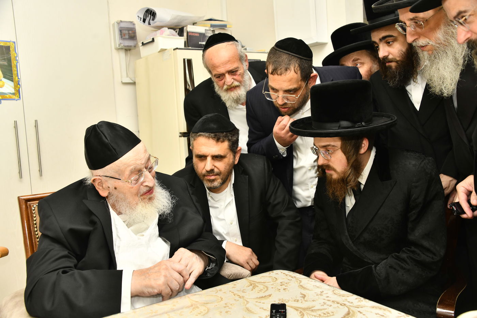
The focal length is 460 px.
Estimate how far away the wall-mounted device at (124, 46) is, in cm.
294.1
